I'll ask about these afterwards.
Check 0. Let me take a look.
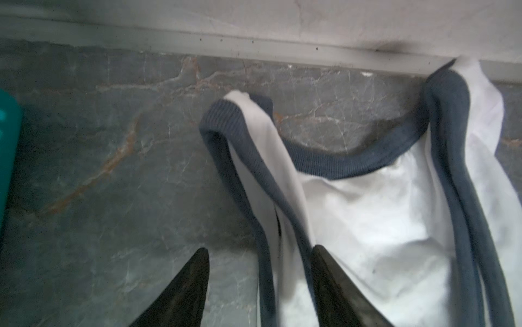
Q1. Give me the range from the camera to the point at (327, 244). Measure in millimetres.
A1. 120 millimetres

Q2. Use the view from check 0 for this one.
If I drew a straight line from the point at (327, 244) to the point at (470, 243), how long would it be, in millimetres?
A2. 95 millimetres

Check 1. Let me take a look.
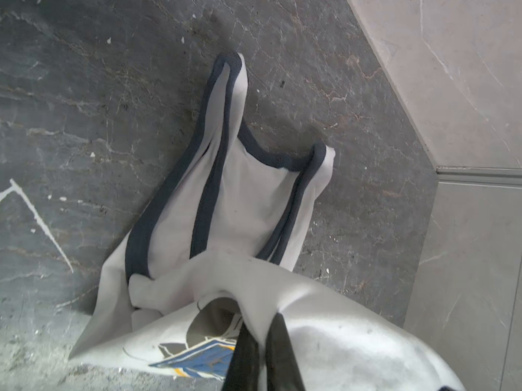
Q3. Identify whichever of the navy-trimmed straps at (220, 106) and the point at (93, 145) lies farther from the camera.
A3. the navy-trimmed straps at (220, 106)

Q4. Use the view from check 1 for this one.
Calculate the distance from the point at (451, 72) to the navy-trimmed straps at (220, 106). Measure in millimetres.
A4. 440 millimetres

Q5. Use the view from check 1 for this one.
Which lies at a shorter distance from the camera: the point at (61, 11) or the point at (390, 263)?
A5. the point at (61, 11)

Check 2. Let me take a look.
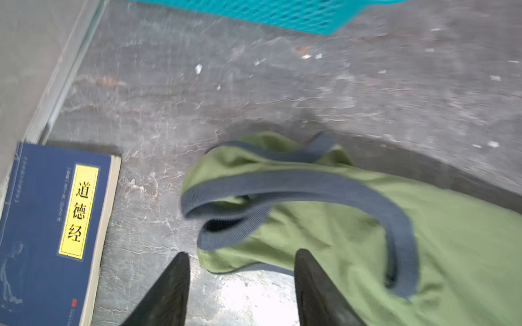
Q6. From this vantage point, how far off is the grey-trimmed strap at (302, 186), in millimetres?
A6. 197 millimetres

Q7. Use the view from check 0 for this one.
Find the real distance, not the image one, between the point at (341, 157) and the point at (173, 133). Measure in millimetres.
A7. 122 millimetres

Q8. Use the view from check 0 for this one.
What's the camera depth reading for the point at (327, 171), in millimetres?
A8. 128 millimetres

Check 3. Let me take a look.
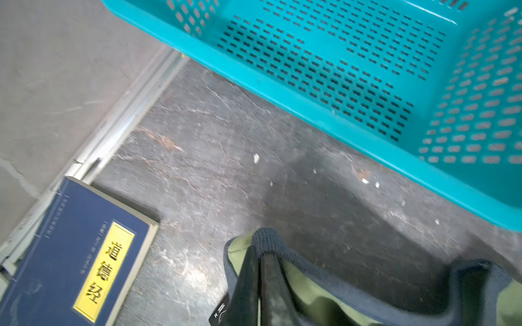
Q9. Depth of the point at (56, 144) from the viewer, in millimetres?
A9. 249 millimetres

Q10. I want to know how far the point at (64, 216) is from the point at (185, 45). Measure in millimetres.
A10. 239 millimetres

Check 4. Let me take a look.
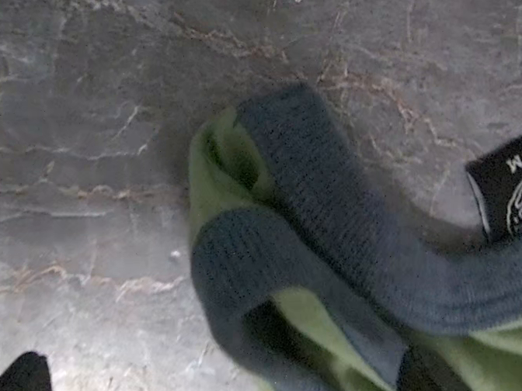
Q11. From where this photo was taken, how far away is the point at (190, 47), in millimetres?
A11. 121 millimetres

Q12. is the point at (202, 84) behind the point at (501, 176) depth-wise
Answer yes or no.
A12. no

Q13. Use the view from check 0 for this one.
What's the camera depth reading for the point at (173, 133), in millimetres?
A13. 129 millimetres

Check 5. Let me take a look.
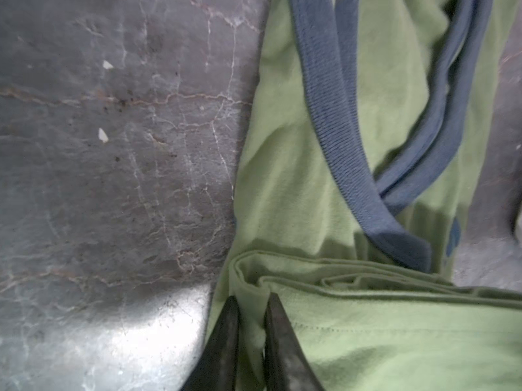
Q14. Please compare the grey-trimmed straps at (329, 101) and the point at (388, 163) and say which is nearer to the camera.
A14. the grey-trimmed straps at (329, 101)

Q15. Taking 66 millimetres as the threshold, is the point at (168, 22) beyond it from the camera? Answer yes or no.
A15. yes

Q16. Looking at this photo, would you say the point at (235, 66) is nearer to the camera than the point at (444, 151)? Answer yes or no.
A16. yes

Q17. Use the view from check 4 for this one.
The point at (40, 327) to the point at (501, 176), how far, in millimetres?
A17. 124 millimetres

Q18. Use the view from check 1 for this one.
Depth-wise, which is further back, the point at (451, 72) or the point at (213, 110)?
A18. the point at (451, 72)

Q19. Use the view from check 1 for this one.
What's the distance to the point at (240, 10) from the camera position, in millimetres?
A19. 250 millimetres

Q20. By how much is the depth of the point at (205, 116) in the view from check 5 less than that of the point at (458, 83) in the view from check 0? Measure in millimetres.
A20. 22 millimetres

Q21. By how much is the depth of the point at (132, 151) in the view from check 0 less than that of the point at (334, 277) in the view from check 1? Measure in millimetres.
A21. 274 millimetres

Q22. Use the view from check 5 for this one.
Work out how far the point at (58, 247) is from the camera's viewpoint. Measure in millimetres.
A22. 81 millimetres

